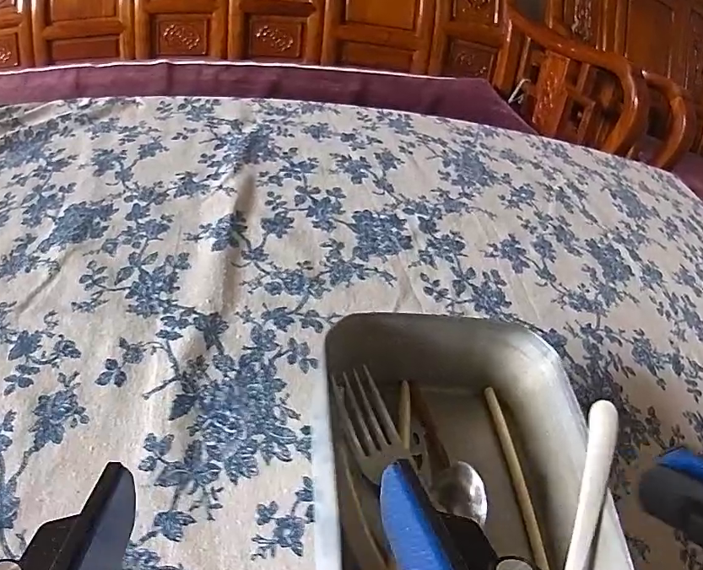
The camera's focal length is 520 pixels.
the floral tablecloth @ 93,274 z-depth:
31.1 centimetres
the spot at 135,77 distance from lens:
94.5 centimetres
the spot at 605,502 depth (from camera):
18.9 centimetres
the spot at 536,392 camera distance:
25.9 centimetres
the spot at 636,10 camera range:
118.9 centimetres
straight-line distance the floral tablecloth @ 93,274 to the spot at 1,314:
6.8 centimetres
